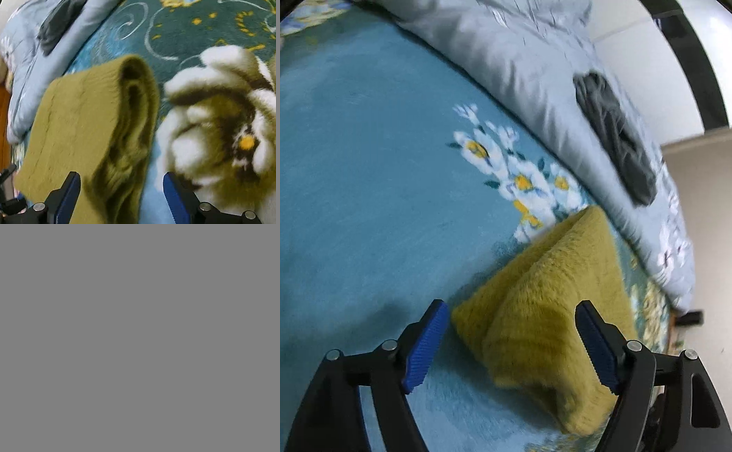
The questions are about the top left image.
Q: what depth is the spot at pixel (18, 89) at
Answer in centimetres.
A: 58.9
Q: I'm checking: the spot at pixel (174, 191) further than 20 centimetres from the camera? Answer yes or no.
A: No.
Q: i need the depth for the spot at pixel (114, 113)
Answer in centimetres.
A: 13.9
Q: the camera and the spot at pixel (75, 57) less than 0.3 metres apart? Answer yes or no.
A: No.
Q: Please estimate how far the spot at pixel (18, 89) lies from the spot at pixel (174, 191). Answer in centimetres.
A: 76.2
